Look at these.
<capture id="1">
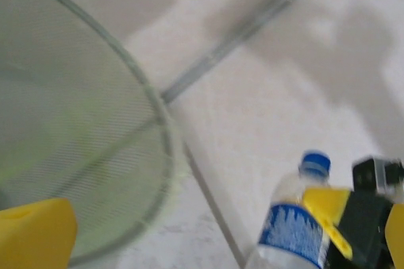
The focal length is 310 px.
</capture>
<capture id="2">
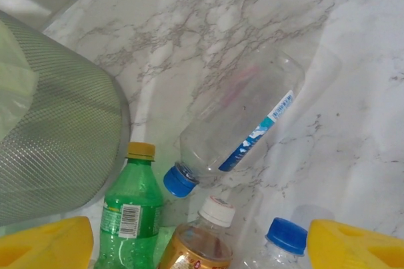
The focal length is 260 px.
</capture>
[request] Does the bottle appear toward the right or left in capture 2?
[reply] Left.
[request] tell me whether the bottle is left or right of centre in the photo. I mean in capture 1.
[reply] Right.
